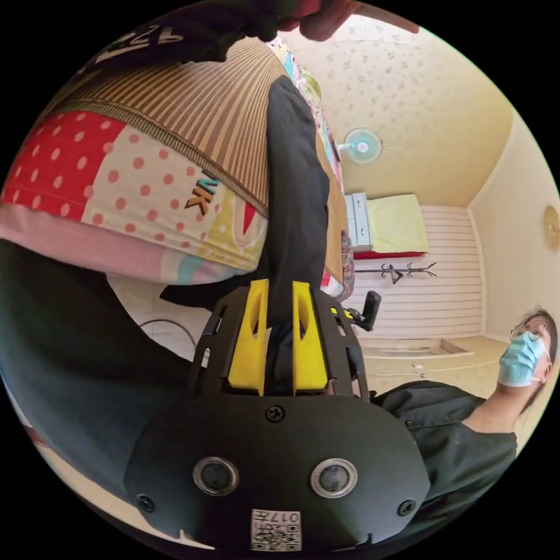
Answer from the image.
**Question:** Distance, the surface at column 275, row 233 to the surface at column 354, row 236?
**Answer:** 267.7 centimeters

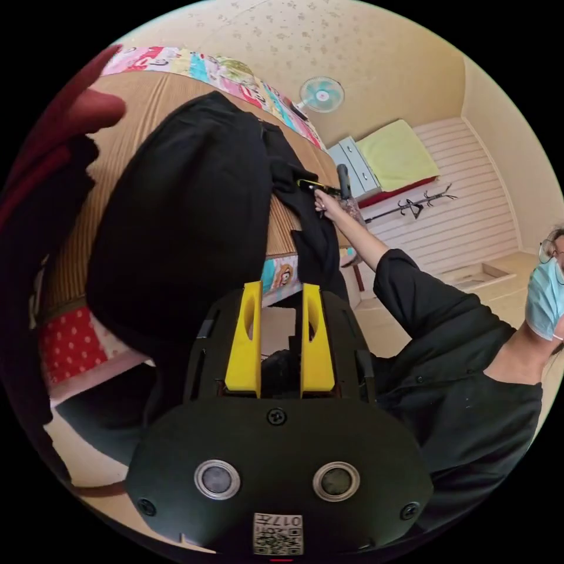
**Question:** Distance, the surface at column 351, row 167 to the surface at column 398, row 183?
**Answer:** 76.7 centimeters

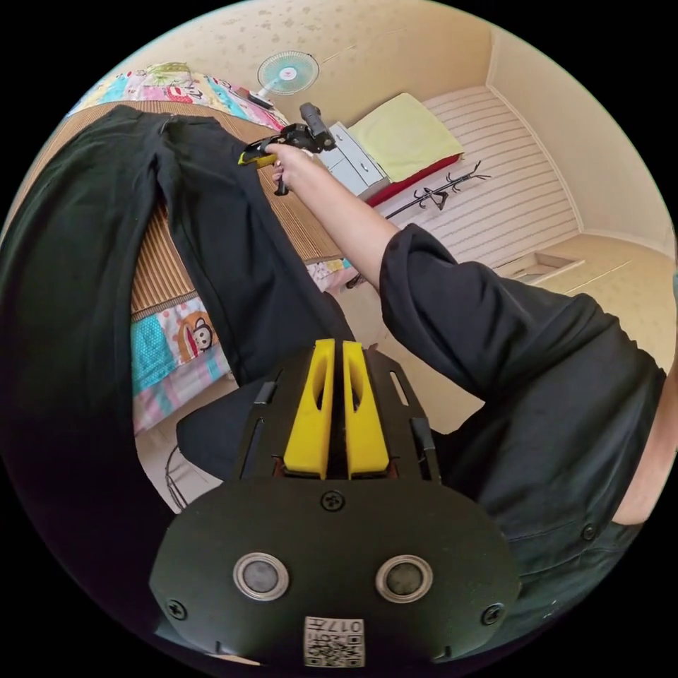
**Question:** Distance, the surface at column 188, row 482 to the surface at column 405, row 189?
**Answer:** 336.7 centimeters

